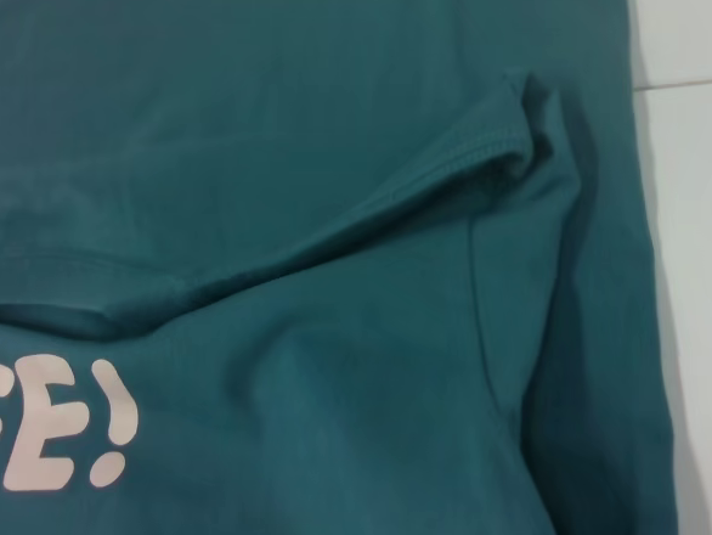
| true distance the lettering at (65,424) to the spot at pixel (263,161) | 5.3 inches |
